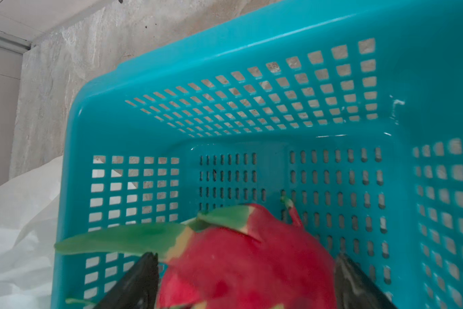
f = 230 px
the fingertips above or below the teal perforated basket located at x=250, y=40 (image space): Below
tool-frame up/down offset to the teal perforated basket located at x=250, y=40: Up 7.6 cm
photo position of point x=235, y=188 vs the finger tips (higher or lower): Higher
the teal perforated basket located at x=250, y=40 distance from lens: 10.6 cm
